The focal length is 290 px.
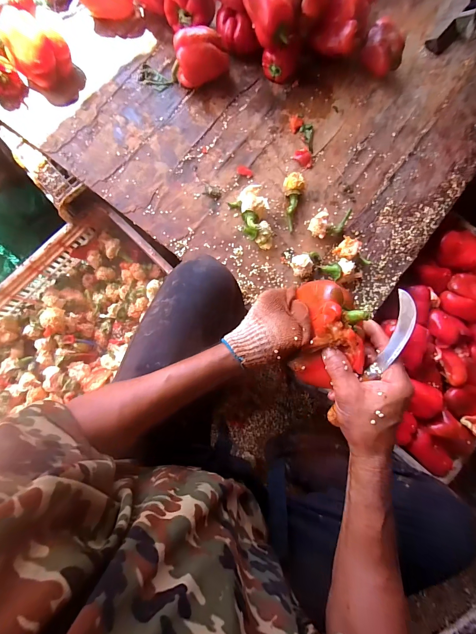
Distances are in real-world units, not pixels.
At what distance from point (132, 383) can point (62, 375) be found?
1.366 ft

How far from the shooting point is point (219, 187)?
0.588 metres

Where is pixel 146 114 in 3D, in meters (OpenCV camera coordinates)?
(-0.190, -0.422, 0.613)

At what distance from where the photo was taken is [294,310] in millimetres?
353

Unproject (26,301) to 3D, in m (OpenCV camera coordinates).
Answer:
(-0.509, -0.038, 0.708)

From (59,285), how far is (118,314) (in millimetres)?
176

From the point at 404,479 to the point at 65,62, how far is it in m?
0.996

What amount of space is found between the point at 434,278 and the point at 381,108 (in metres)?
0.378

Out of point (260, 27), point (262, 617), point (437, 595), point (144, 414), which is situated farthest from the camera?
point (437, 595)

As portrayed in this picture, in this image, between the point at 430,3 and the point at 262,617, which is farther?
the point at 430,3

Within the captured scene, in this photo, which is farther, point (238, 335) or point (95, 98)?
point (95, 98)

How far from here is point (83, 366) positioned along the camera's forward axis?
2.292ft

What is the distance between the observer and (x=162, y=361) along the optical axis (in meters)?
0.414

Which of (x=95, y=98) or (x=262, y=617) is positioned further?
(x=95, y=98)

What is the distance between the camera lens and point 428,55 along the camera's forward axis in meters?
0.642

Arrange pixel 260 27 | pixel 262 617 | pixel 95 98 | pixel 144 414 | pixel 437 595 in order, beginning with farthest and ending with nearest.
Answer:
pixel 437 595 > pixel 95 98 > pixel 260 27 > pixel 144 414 > pixel 262 617

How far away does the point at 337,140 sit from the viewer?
610 mm

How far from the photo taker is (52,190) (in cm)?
62.2

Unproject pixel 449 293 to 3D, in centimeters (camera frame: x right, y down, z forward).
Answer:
(44.4, -5.0, 61.9)

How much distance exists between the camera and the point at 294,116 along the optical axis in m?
0.618

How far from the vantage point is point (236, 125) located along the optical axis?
2.009 ft

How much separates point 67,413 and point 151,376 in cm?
9.4

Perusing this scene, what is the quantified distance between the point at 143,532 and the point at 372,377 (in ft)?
0.858
